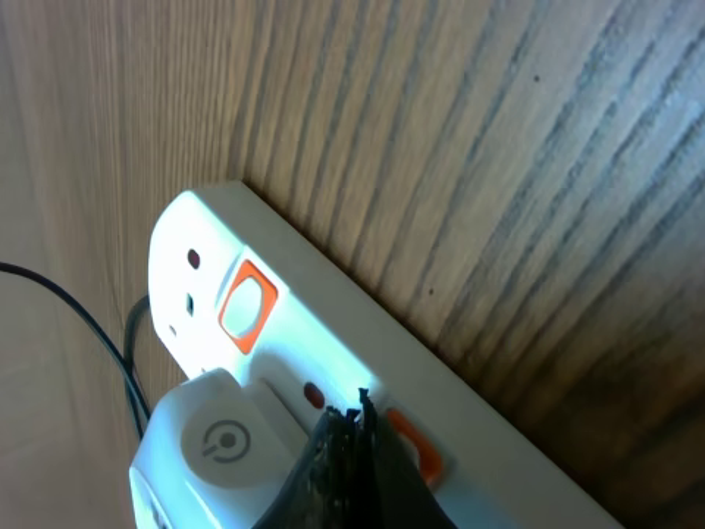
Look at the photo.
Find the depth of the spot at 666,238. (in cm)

7.0

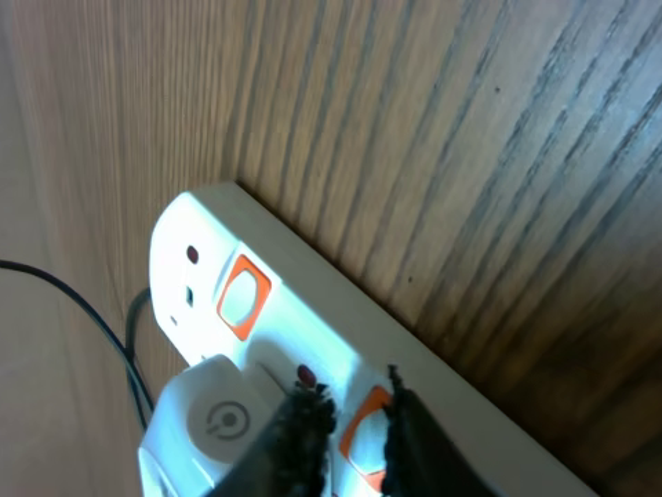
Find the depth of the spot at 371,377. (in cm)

10.2

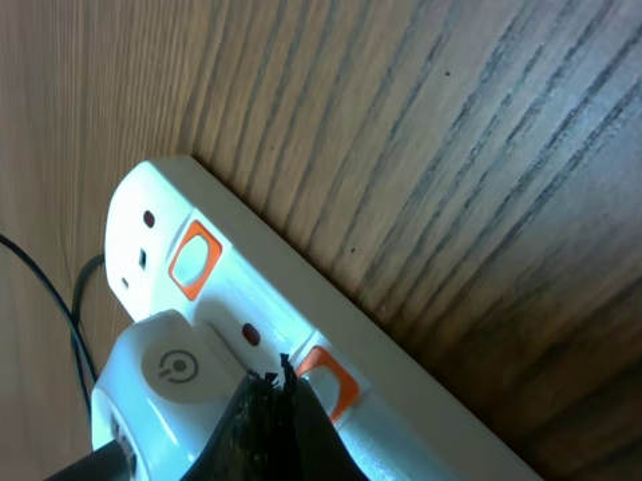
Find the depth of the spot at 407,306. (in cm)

11.0

